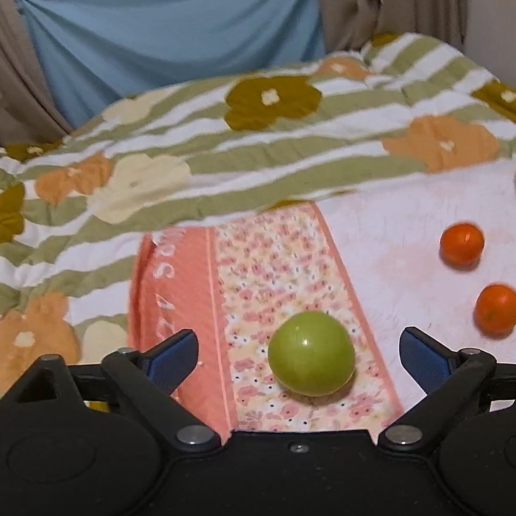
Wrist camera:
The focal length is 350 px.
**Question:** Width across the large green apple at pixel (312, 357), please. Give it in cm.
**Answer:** Around 5.5 centimetres across.

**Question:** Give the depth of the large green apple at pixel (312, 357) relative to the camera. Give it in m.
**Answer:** Close to 0.204 metres.

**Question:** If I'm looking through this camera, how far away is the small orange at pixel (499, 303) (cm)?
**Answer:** I'd say 22.2 centimetres.

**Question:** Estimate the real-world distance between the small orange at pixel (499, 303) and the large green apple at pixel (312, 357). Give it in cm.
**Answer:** My estimate is 13.9 centimetres.

